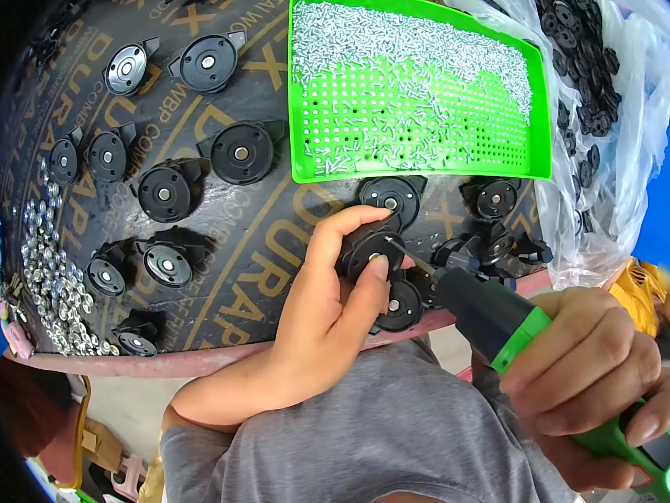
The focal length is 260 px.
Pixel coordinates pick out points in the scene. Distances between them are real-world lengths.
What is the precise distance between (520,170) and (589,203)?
0.21m

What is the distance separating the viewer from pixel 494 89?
0.568ft

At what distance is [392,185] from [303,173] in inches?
2.57

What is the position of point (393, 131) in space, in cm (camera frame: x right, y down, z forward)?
(4.1, -9.0, 17.3)

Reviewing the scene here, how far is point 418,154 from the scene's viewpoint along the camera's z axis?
182 millimetres

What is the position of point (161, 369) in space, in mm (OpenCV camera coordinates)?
(-182, 118, 200)

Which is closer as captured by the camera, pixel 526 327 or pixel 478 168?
pixel 526 327

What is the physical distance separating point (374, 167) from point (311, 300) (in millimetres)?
105

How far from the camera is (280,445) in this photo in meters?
0.15

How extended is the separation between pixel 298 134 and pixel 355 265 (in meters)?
0.10

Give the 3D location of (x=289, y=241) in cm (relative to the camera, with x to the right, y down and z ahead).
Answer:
(-3.5, -0.8, 20.0)

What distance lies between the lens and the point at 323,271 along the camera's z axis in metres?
0.15

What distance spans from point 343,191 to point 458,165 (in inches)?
3.96

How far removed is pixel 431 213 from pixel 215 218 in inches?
7.10

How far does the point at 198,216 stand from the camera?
17.9 cm

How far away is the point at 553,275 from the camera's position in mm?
260

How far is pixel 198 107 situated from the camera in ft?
0.50

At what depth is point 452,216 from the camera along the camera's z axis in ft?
0.72

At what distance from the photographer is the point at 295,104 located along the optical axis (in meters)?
0.16
